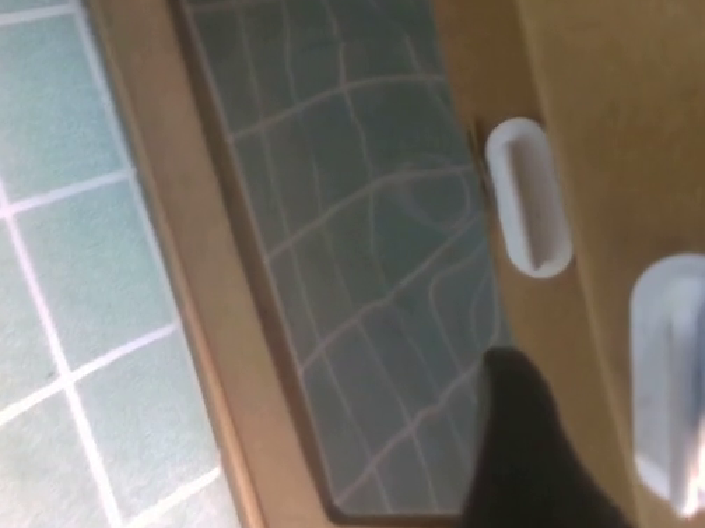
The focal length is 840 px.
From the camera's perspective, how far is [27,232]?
21.2cm

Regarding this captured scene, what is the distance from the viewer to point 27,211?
0.21 metres

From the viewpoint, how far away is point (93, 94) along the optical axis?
235mm

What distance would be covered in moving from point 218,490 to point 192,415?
24mm

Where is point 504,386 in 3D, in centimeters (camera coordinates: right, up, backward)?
(1.8, -1.4, -10.0)

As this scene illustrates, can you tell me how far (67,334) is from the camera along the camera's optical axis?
0.22 meters

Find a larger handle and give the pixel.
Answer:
(688, 386)

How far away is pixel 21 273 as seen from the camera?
209mm

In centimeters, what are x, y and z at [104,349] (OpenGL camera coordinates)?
(-6.6, -2.3, -22.5)

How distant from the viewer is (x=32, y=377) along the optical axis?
8.16 inches

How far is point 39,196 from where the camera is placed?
21.6 centimetres

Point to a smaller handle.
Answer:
(528, 197)

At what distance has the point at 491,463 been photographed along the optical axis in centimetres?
8.1

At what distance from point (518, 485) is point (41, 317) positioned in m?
0.16
